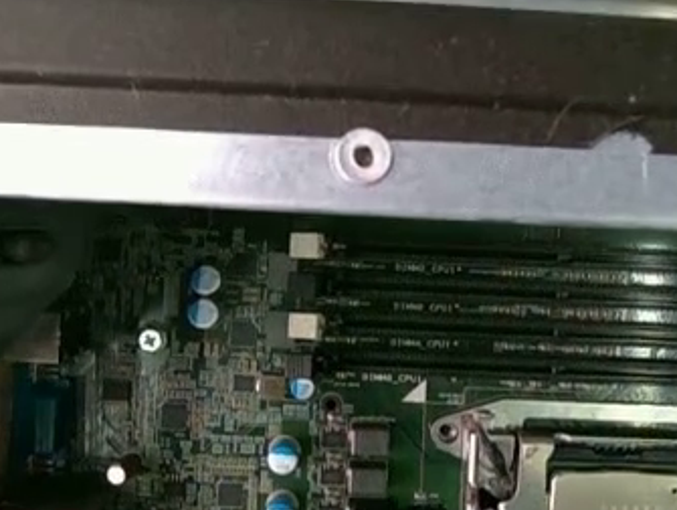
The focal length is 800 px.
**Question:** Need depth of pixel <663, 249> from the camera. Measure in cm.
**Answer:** About 21.9 cm from the camera.

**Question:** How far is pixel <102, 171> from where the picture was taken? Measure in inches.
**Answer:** It's roughly 2.8 in from the lens.

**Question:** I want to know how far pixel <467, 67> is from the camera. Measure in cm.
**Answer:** Depth: 6.9 cm.

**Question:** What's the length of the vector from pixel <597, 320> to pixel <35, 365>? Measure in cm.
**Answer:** Close to 15.2 cm.

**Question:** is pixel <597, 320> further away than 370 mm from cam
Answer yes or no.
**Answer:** no

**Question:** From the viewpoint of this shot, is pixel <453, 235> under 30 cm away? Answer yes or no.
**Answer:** yes

